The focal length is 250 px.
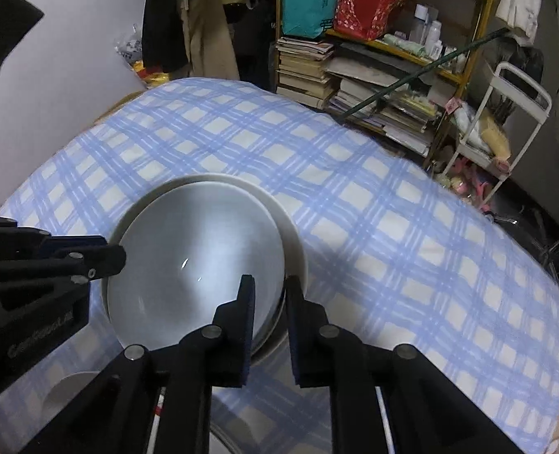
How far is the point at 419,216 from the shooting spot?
246mm

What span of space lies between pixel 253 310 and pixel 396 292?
0.507ft

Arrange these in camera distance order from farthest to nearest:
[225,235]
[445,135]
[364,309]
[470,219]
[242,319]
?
[445,135] → [470,219] → [364,309] → [225,235] → [242,319]

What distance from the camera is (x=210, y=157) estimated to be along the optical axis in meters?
0.28

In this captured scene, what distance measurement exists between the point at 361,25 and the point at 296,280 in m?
0.85

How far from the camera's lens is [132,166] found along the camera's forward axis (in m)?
0.26

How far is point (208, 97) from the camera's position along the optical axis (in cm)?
35.4

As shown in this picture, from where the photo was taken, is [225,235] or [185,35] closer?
[225,235]

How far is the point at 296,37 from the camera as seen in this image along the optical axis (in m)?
0.72

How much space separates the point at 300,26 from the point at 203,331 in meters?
0.92

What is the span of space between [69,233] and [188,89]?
315 mm

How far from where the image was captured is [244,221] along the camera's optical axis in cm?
14.1

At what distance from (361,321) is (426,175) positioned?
0.750 ft

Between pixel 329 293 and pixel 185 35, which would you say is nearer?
pixel 329 293

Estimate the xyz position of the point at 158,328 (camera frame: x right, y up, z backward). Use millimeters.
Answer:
(-74, -64, -136)

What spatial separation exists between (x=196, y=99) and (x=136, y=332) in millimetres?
346

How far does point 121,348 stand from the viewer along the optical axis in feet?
0.53

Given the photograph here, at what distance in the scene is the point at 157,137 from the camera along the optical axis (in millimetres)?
295

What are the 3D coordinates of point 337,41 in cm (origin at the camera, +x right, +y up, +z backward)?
(21.4, 65.6, -70.8)

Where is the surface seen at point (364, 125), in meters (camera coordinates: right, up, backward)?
(0.328, 0.382, -0.870)

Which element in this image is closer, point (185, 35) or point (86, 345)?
point (86, 345)

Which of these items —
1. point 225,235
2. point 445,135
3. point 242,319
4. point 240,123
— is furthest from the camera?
point 445,135

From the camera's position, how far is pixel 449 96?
0.64m
